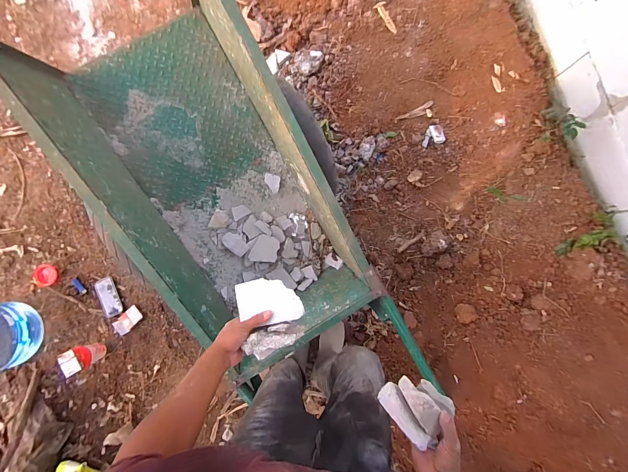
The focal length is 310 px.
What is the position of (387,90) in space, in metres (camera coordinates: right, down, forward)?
(0.308, -0.608, 1.294)

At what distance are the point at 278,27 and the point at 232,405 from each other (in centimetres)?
166.1

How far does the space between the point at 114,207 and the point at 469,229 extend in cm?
122.3

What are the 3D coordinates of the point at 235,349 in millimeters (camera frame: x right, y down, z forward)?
(-156, 227, 619)

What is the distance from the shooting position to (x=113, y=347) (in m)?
1.352

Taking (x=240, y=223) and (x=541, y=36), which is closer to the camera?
(x=240, y=223)

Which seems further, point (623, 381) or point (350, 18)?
point (350, 18)

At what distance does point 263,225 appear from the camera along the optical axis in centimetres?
118.3

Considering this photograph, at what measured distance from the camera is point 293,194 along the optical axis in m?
1.194

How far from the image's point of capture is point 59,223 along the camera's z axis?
4.544 ft

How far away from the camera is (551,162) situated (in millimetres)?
1190

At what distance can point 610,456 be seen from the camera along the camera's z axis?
1.064 metres

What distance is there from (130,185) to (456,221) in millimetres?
1201

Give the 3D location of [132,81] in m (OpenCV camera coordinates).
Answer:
(-0.585, -0.496, 0.997)

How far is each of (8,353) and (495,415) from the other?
1935 millimetres

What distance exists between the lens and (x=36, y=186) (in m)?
1.390

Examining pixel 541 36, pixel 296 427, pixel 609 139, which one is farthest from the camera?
pixel 541 36

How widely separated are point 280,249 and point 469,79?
1017mm

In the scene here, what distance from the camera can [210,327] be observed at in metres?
0.944

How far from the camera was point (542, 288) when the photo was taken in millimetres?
1156

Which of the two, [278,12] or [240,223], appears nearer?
[240,223]

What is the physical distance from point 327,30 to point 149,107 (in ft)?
2.753

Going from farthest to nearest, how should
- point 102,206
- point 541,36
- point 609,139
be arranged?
point 541,36 → point 609,139 → point 102,206
